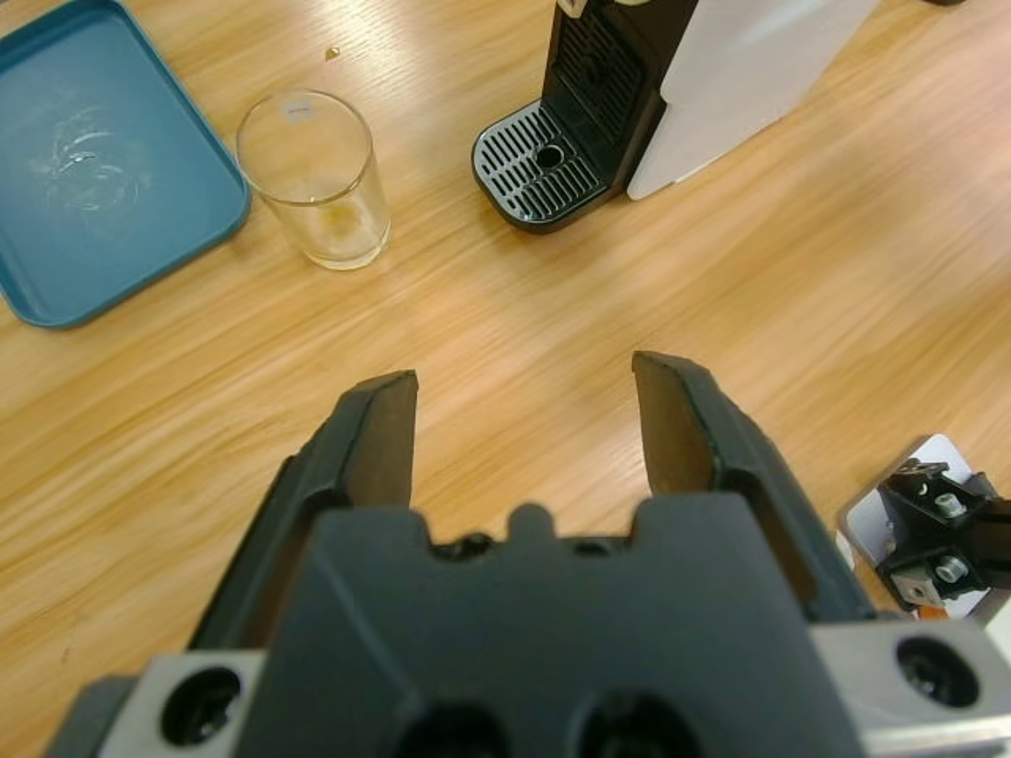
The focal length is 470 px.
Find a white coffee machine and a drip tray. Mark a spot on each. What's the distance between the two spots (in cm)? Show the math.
White coffee machine: pixel (657, 86), depth ≈ 24.4 cm
Drip tray: pixel (531, 169), depth ≈ 33.0 cm
Difference across the image ≈ 6.3 cm
Depth difference = 33.0 − 24.4 = 8.6 cm
Distance = √(difference across the image² + depth difference²) = √(6.3² + 8.6²) = 10.7 cm
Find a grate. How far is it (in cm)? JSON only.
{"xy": [594, 63], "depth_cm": 27.1}
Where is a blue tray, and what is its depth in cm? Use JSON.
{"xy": [120, 182], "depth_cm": 32.1}
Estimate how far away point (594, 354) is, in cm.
33.5
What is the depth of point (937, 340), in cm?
36.4
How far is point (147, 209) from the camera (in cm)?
31.9
